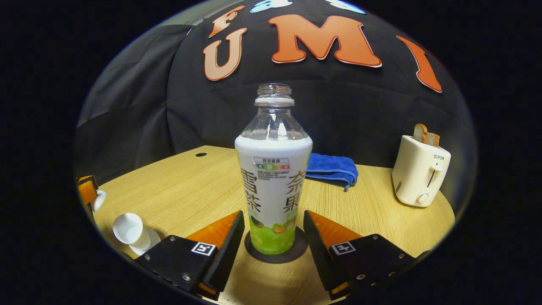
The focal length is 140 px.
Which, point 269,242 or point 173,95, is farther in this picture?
point 173,95

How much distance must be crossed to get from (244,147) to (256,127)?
1.9cm

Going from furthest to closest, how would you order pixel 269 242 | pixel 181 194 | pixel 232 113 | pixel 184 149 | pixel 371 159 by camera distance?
pixel 184 149, pixel 232 113, pixel 371 159, pixel 181 194, pixel 269 242

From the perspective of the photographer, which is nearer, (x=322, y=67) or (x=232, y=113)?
(x=322, y=67)

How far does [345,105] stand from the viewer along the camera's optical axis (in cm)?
32.0

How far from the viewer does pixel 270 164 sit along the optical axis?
85 millimetres

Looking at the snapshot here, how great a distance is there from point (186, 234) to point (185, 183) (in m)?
0.197

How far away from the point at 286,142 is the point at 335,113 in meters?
0.339

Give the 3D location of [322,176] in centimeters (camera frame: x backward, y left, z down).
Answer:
(-32.6, -12.9, 5.8)

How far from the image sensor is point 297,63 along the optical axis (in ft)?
1.053

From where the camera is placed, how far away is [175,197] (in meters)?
0.258

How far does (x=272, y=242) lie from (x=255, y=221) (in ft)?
0.125

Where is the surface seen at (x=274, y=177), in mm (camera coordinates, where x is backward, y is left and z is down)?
(-90, -2, 16)

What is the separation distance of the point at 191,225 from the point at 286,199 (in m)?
0.200

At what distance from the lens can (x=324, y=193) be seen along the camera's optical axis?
28.4cm

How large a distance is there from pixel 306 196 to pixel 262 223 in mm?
194

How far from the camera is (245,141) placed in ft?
0.293

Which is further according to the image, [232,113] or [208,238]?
[232,113]

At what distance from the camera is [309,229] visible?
115 millimetres

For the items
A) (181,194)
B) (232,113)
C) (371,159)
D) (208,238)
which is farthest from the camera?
(232,113)

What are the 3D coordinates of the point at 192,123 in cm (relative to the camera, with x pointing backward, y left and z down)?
(-62.8, 42.9, -19.9)

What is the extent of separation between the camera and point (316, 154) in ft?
1.386

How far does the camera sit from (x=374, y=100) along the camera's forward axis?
0.882 feet
